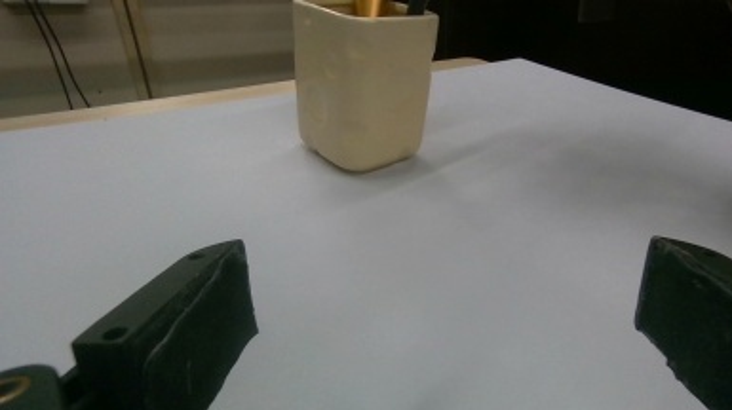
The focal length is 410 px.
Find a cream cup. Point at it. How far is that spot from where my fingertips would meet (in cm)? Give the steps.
Where the fingertips would meet: at (438, 255), depth ~ 11.4 cm
Cream cup: at (366, 78), depth ~ 26.6 cm
Forward = object depth - fingertip depth = 26.6 - 11.4 = 15.2 cm
Right of the fingertips ~ -3.4 cm
Down from the fingertips ~ -10.4 cm
Total distance = sqrt(forward**2 + right**2 + down**2) = sqrt(15.2**2 + (-3.4)**2 + (-10.4)**2) = 18.7 cm
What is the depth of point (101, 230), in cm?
23.1
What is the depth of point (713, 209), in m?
0.326
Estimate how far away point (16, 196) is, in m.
0.249
